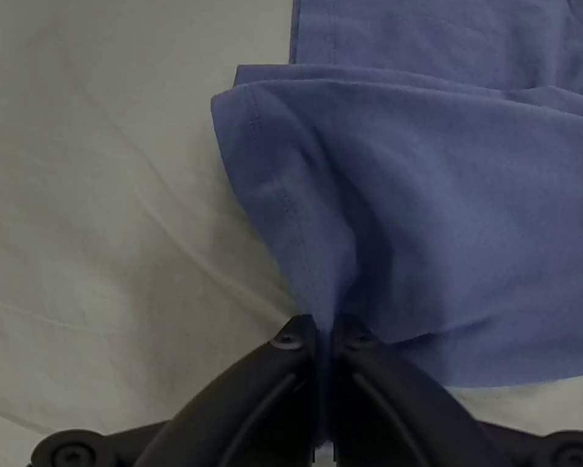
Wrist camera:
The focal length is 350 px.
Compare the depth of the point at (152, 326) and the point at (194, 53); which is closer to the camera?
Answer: The point at (152, 326) is closer.
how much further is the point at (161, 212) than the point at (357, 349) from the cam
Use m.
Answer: I'd say 0.047 meters.
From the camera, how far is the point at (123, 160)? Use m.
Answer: It's about 0.143 meters away.
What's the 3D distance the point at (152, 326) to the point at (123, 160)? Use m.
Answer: Roughly 0.073 meters in a straight line.
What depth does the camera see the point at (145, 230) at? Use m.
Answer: 0.134 meters.
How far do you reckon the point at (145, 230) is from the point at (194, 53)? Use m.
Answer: That's roughly 0.096 meters.
